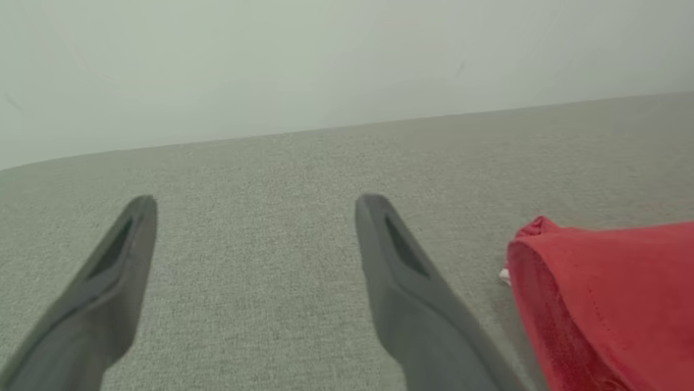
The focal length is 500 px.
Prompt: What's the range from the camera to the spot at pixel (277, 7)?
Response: I'd say 61.6 cm.

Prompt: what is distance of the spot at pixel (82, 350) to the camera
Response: About 6.9 cm from the camera.

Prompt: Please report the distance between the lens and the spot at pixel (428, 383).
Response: It's about 7.8 cm away.

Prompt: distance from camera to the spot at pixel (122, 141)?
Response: 65.4 cm, roughly.

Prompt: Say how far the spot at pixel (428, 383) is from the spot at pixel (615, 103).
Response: approx 54.1 cm

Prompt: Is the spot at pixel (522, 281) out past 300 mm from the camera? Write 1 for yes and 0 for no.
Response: 0

